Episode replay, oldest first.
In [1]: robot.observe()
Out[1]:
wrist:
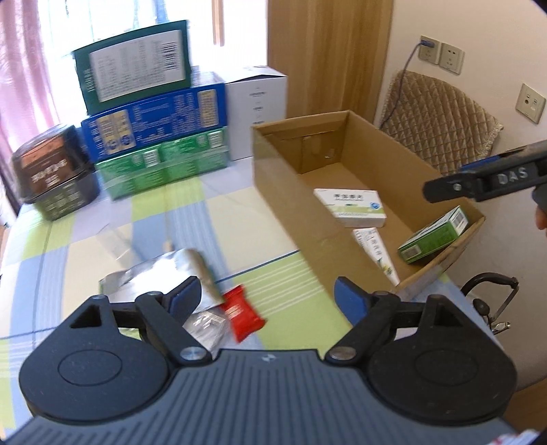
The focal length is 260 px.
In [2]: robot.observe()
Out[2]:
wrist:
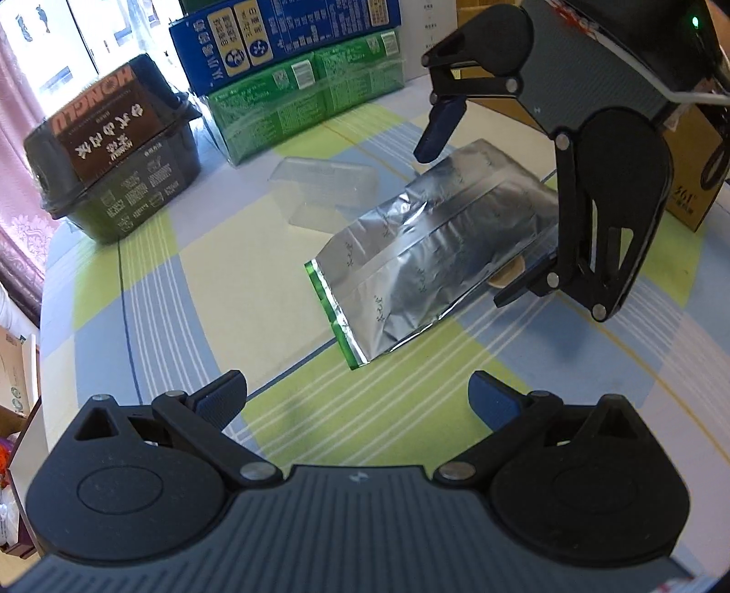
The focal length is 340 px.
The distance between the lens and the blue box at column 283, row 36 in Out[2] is 285 millimeters.
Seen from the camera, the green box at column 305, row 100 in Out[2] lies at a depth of 348 millimeters.
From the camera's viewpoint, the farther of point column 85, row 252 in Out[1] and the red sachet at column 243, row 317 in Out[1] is point column 85, row 252 in Out[1].
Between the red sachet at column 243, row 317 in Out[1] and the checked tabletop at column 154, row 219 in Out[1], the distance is 253 millimeters.
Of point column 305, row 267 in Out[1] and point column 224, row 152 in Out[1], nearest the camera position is point column 305, row 267 in Out[1].
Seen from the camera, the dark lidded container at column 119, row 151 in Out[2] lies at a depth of 254 millimeters.
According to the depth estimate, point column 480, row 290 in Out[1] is 628 millimeters from the camera.
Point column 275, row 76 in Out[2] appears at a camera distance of 309 millimeters.
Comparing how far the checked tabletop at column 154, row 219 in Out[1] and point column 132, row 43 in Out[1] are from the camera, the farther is the checked tabletop at column 154, row 219 in Out[1].
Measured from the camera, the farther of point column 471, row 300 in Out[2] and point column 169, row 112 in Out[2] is point column 169, row 112 in Out[2].
